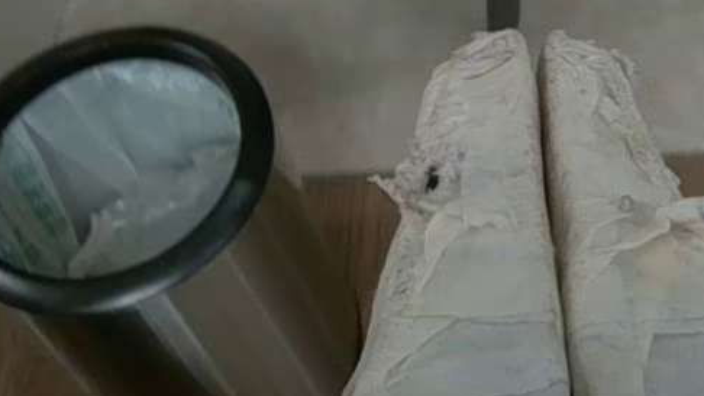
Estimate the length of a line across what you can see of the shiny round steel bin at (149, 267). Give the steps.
Actual size: about 18.4 cm
Edge pixels: (57, 359), (276, 141)
Size in pixels = sqrt((276 - 57)^2 + (359 - 141)^2) = 309 px
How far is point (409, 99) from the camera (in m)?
0.983
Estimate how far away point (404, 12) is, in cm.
105.2
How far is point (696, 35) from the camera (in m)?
1.014
